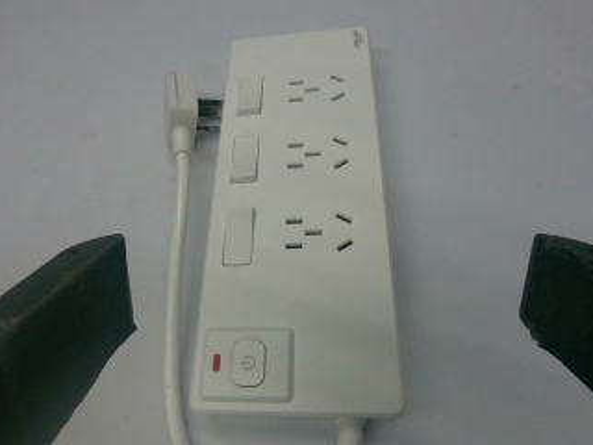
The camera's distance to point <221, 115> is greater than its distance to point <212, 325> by 7 cm.
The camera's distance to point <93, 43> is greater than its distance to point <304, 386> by 15 cm.
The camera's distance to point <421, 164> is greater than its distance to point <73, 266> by 15 cm.
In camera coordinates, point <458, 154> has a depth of 22 cm.
